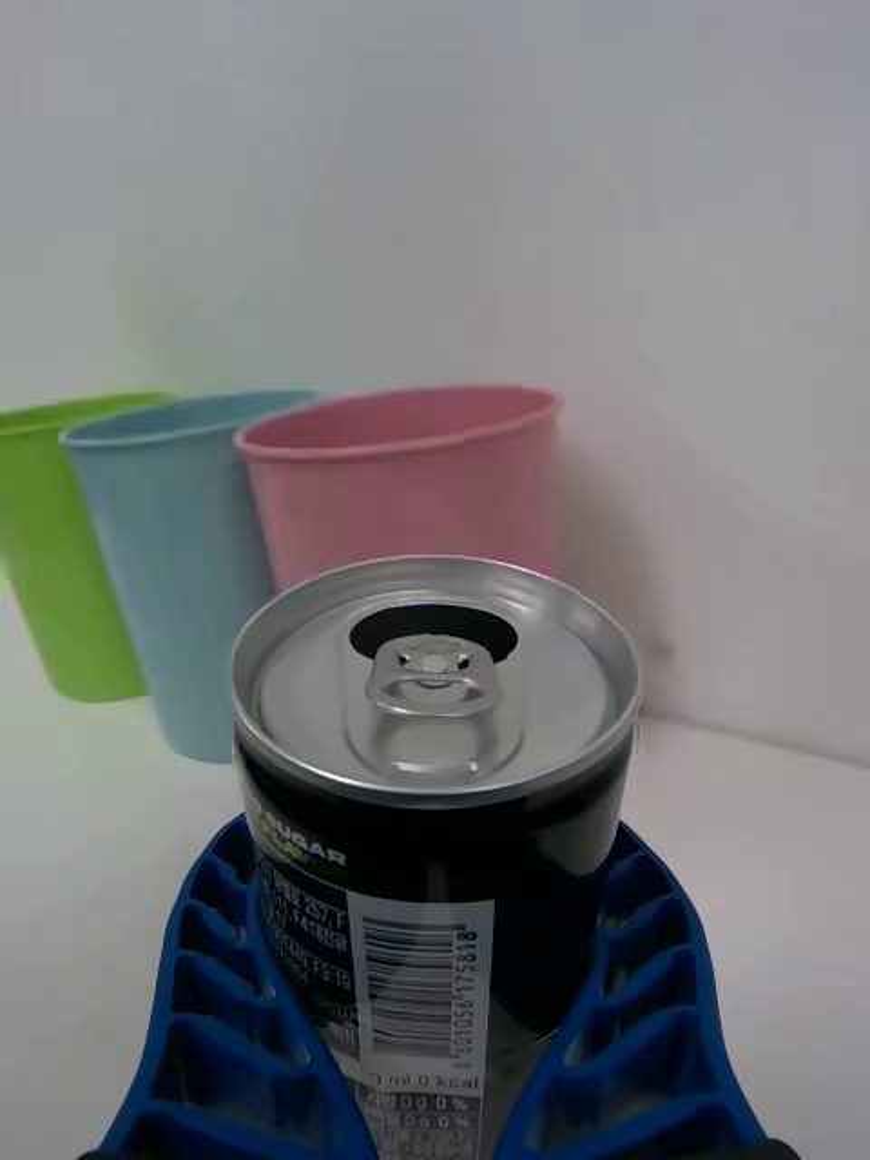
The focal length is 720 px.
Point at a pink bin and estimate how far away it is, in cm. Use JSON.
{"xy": [408, 499], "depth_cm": 29.8}
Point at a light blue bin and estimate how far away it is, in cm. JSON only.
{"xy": [173, 562], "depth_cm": 41.4}
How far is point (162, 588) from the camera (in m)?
0.423
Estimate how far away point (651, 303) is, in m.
0.374
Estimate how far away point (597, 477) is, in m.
0.428
